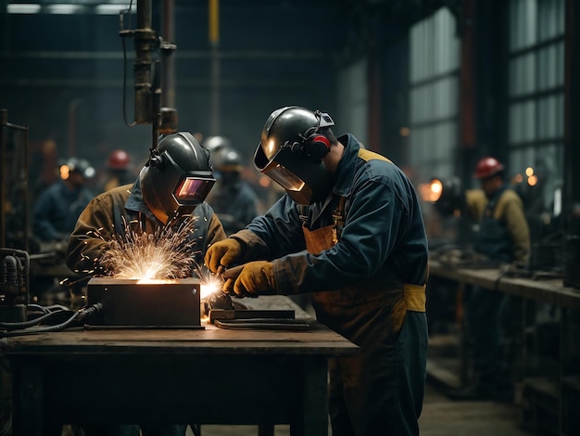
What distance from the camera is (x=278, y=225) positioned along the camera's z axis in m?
3.64

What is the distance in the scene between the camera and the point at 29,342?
2650 mm

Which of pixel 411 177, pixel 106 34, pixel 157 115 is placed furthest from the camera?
pixel 106 34

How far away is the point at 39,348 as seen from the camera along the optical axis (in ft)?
8.64

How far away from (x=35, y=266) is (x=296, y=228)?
10.2ft

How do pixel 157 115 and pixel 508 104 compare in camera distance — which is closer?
pixel 157 115

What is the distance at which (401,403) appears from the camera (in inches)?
124

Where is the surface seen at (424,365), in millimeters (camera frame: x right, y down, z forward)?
(494, 542, 3217)

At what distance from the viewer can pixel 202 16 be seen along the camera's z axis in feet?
58.9

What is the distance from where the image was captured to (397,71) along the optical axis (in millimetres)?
14164

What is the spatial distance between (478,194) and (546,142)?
4.44 feet

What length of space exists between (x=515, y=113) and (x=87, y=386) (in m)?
8.11

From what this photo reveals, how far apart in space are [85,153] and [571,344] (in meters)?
14.9

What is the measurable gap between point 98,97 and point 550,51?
37.6 ft

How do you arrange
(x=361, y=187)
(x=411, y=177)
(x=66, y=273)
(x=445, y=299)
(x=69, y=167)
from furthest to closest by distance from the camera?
(x=411, y=177), (x=69, y=167), (x=445, y=299), (x=66, y=273), (x=361, y=187)

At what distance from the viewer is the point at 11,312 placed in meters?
3.03

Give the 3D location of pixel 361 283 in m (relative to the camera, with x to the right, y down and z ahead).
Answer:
(0.26, 0.24, 3.18)

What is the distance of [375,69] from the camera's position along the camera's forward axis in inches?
571

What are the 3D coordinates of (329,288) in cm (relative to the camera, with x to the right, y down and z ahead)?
(14, 24, 303)

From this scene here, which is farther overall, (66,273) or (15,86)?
(15,86)

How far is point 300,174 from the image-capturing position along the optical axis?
3223mm

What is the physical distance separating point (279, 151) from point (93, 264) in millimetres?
957

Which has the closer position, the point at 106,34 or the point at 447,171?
the point at 447,171
